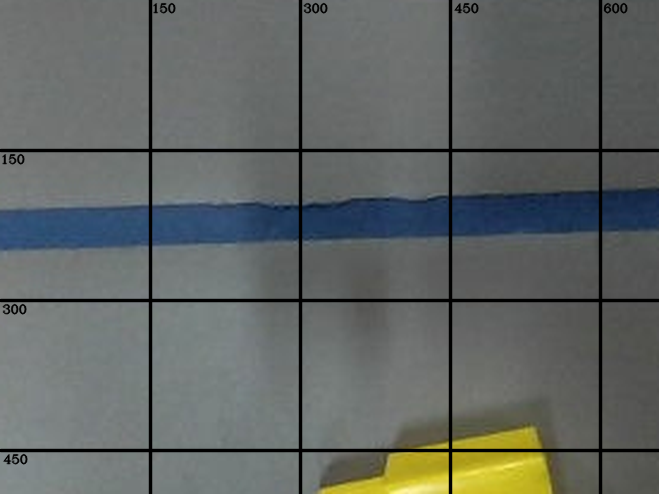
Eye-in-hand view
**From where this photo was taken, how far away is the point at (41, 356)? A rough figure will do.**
Its depth is about 281 millimeters.

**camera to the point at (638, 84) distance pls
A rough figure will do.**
About 261 millimeters.

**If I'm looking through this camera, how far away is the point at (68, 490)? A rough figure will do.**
The camera is 282 millimeters from the point at (68, 490).

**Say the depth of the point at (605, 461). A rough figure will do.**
The depth is 266 millimeters.

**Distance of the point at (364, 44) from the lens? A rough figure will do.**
Estimated at 268 millimeters.

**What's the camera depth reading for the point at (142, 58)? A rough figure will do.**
I'd say 275 millimeters.

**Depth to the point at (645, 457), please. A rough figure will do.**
It's roughly 265 millimeters from the lens.

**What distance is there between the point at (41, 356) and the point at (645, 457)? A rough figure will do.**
About 150 millimeters, straight-line.

